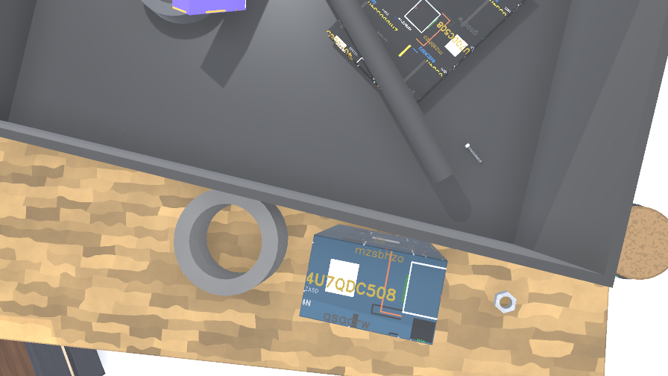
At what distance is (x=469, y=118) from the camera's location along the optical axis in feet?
1.694

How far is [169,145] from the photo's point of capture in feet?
1.816

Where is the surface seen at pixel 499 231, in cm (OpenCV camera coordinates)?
(17.2, 4.5, 50.9)

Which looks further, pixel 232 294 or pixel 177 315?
pixel 177 315

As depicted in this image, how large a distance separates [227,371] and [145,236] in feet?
2.487

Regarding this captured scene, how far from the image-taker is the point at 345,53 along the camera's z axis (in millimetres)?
532

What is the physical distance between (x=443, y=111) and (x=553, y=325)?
0.247 meters

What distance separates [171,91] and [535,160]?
0.400 m

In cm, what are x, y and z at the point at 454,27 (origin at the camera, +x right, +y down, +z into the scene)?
(12.4, -16.4, 50.6)

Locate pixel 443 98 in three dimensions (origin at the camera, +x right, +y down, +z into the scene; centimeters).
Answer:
(11.5, -9.4, 52.0)

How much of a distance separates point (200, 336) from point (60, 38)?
1.247 ft

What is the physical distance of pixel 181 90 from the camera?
554 mm

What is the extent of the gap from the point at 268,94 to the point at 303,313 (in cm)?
27.2

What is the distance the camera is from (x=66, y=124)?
56.8cm

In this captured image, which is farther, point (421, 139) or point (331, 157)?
point (331, 157)

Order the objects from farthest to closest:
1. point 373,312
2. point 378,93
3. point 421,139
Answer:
1. point 378,93
2. point 421,139
3. point 373,312

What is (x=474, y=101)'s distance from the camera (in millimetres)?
516

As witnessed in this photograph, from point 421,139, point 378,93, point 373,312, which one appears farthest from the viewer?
point 378,93

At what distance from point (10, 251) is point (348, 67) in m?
0.446

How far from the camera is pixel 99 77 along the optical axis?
1.855 feet

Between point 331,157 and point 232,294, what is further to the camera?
point 331,157

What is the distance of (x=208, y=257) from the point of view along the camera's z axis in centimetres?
53.8

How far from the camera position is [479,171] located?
1.685ft
